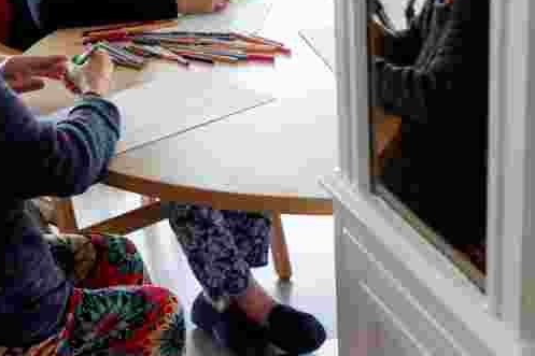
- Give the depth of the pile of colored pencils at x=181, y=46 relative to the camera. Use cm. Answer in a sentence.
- The depth of the pile of colored pencils at x=181, y=46 is 296.0 cm.
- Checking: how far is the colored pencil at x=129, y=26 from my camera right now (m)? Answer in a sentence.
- Seen from the camera, the colored pencil at x=129, y=26 lies at a depth of 3.103 m.
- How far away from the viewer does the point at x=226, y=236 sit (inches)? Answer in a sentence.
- From where the picture was taken, the point at x=226, y=236 is about 121.3 in away.
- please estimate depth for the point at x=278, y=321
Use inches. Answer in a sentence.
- Seen from the camera, the point at x=278, y=321 lies at a depth of 124.8 in.
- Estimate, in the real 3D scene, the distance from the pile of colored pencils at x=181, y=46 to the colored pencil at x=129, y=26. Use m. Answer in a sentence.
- The distance from the pile of colored pencils at x=181, y=46 to the colored pencil at x=129, y=26 is 0.191 m.
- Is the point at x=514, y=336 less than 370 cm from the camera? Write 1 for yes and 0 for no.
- 1
